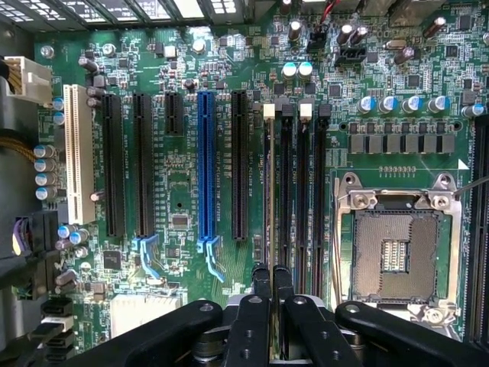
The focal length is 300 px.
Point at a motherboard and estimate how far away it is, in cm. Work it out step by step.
Position in the image: (296, 141)
Endpoints: (43, 182), (474, 167)
Size in the image = √((474 − 43)² + (182 − 167)²) = 431 px
Actual size ≈ 26.8 cm
Depth = focal length × actual size / size in the image = 300 × 26.8 / 431 = 18.7 cm
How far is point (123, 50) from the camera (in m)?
0.190
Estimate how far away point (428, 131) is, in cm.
17.9
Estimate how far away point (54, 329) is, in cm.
19.5
